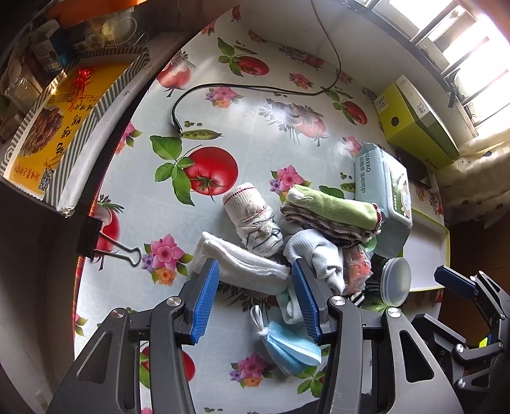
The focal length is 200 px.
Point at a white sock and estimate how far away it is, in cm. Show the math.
Location: (248, 211)
Opposite edges: (237, 186), (271, 255)
Size in pixels = sqrt((271 - 237)^2 + (255 - 186)^2) = 77 px
Actual size ≈ 7.9 cm
Depth = focal length * actual size / size in pixels = 200 * 7.9 / 77 = 20.5 cm
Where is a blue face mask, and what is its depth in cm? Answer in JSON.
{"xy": [293, 353], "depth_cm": 18.1}
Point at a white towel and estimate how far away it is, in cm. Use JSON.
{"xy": [243, 269], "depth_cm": 19.0}
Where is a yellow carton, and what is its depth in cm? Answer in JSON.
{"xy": [411, 125], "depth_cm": 29.0}
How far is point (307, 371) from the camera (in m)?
0.205
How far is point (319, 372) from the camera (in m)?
0.207
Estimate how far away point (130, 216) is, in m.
0.200
